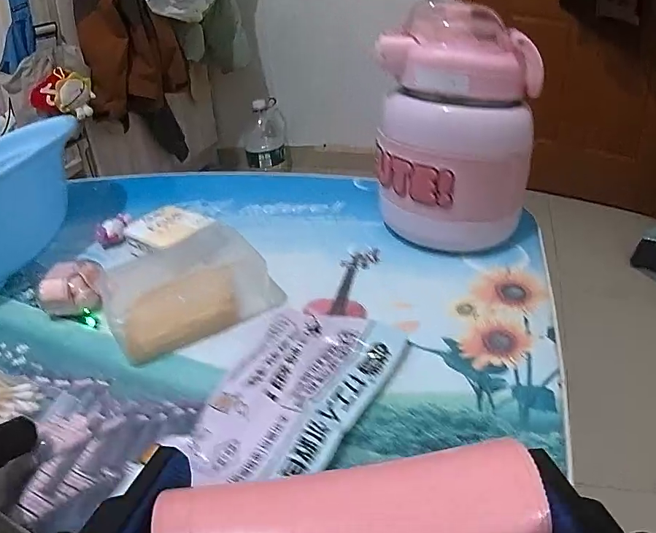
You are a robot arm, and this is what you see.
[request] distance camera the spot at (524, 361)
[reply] approximately 20.5 centimeters
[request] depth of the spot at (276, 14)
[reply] approximately 151.0 centimeters
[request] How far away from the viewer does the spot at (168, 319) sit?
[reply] approximately 22.9 centimeters
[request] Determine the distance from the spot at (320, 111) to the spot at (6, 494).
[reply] approximately 171.8 centimeters
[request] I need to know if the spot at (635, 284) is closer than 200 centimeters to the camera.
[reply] yes
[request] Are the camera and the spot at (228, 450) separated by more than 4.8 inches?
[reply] yes
